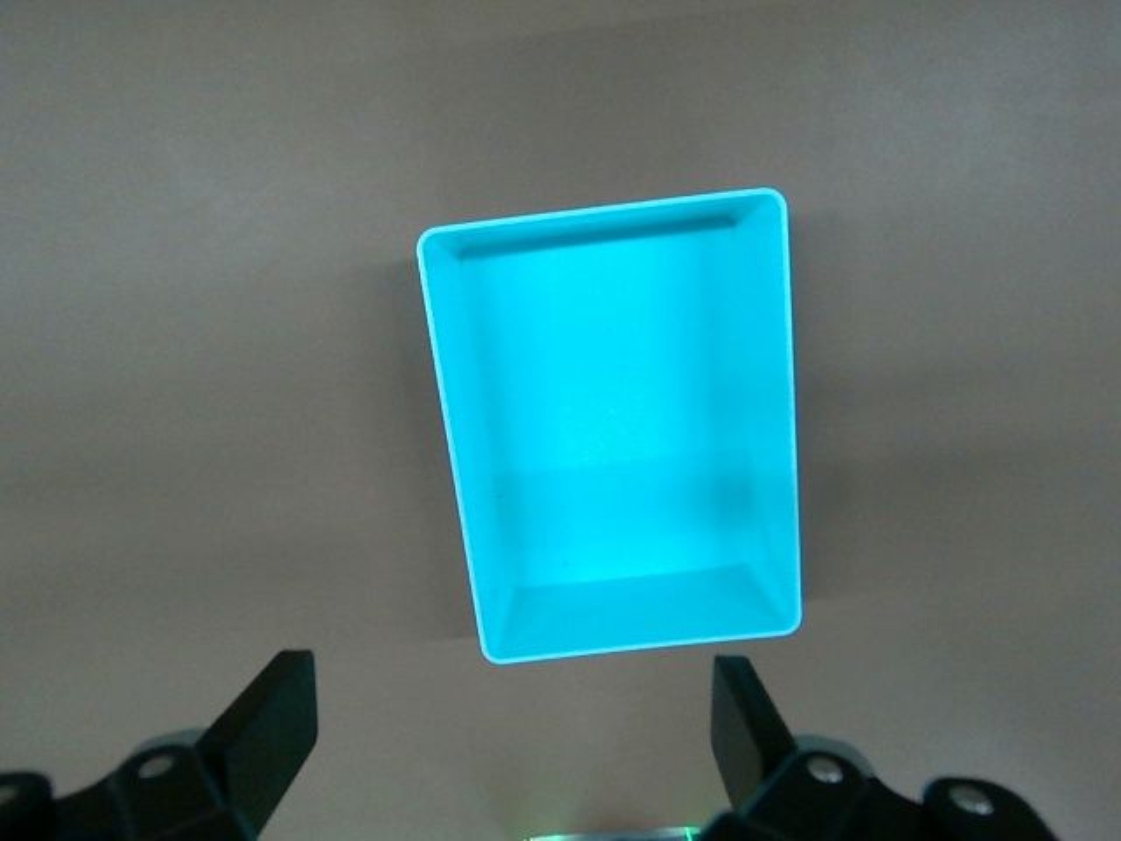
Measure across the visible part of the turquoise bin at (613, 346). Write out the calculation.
Physical size ≈ 23.7 cm
Opposite edges: (450, 447), (794, 409)
Size in the image = √((794 − 450)² + (447 − 409)²) = 346 px
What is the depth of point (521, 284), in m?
0.535
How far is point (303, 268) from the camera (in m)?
0.537
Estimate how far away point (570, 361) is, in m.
0.548
